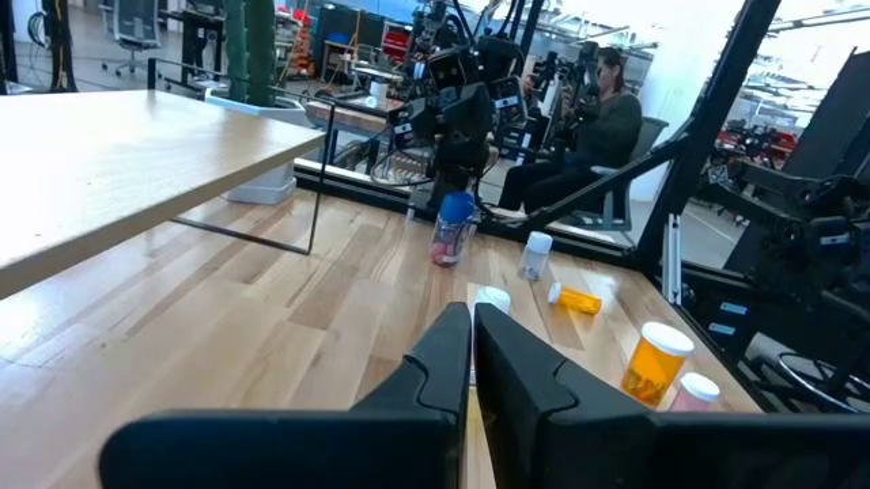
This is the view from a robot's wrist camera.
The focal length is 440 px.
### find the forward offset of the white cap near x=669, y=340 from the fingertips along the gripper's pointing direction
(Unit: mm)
Roughly 253 mm ahead of the tips.

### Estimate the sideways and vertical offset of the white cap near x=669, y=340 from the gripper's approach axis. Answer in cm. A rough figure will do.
Shift 20 cm right and 16 cm down.

